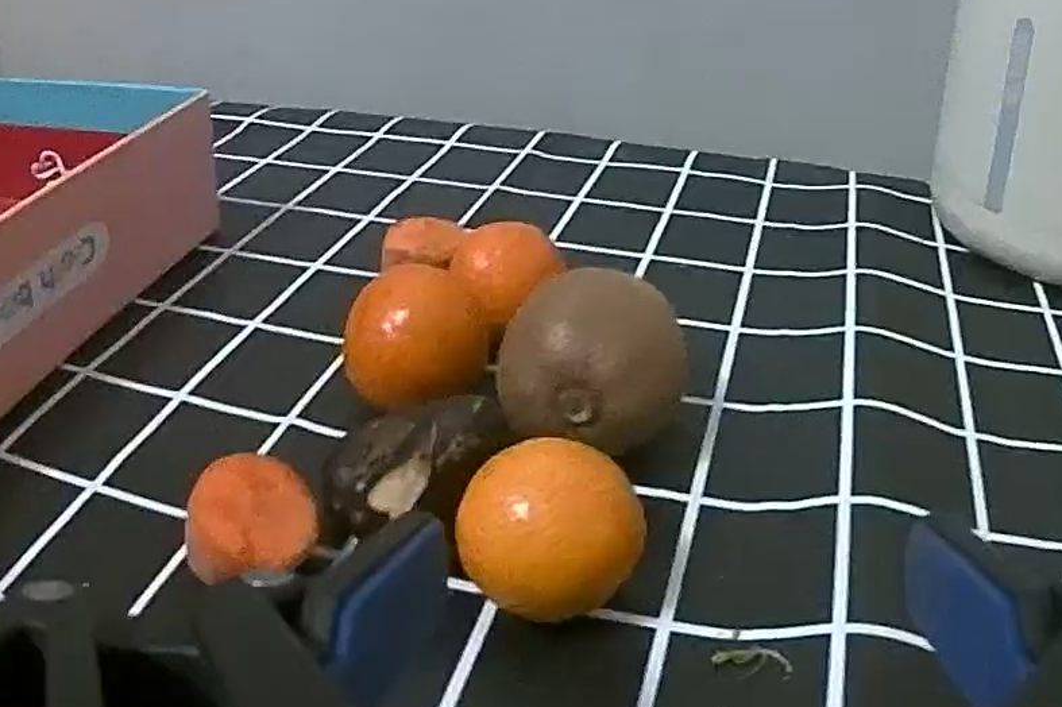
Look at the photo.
To fit around the tangerine at pixel 548,525, the fingers should spread 3.9 cm.
Of the pair the box at pixel 23,251 and the tangerine at pixel 548,525, the one farther out is the box.
The photo places the kiwi at pixel 593,360 at a depth of 25.1 cm.
